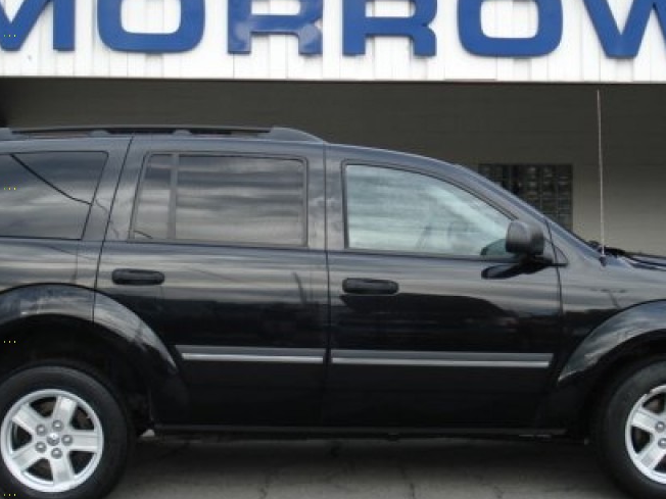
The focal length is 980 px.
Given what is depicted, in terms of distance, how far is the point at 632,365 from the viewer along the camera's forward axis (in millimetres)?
5192

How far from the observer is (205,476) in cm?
584

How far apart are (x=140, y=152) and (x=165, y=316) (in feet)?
3.00

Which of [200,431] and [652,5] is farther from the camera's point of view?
[652,5]

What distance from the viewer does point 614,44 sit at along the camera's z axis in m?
8.50

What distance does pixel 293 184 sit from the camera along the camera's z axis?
5.20 metres

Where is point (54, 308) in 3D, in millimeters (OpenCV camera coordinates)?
(-1393, 296, 4906)

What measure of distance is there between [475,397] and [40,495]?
7.43 feet

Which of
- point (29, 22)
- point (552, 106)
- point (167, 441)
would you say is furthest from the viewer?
point (552, 106)

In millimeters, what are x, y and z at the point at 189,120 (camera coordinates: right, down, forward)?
(-1837, -1647, 12503)

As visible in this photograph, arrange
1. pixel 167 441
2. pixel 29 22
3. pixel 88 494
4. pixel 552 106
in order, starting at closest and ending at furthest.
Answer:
pixel 88 494, pixel 167 441, pixel 29 22, pixel 552 106

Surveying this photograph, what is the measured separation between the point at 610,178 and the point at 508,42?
4.77m

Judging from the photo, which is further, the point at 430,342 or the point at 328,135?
the point at 328,135

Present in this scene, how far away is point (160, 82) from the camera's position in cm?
1239

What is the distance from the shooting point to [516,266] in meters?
5.11

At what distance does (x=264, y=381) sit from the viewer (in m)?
4.99

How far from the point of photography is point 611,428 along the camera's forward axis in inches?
201

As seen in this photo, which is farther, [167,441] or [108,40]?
[108,40]

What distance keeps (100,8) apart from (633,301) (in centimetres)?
530

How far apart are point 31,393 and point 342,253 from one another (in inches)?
67.9

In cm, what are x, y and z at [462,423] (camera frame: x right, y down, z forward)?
(67, 91, 512)

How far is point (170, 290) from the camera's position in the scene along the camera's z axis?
16.3 feet

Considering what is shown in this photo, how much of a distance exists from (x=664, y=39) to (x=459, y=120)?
4216mm
